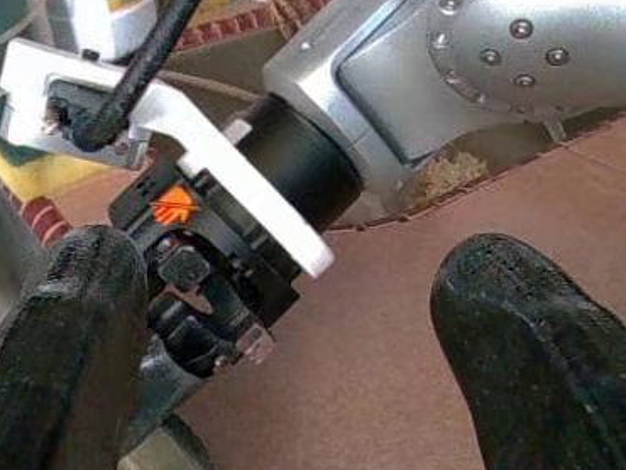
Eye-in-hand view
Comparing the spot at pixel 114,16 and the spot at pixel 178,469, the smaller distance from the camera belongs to the spot at pixel 178,469.
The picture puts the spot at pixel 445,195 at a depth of 14 in.
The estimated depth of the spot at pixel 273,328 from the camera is 11 in.
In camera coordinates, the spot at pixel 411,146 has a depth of 8 in.
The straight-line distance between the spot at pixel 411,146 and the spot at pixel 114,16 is 15 in.
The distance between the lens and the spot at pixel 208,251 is 8 in.
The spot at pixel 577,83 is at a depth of 7 in.
